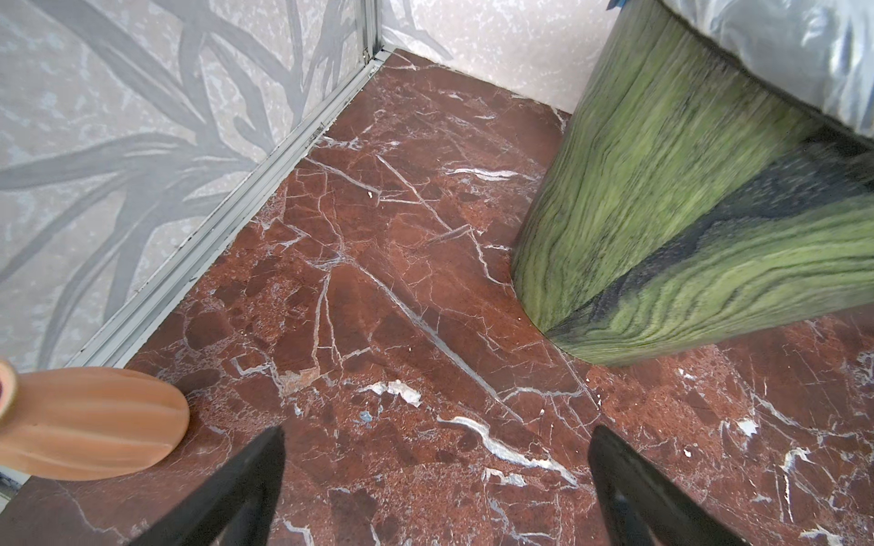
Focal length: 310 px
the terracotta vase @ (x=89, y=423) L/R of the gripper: left
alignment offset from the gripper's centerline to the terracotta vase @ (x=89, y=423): left by 18 centimetres, down by 5 centimetres
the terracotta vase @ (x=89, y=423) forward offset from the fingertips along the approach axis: 5 centimetres
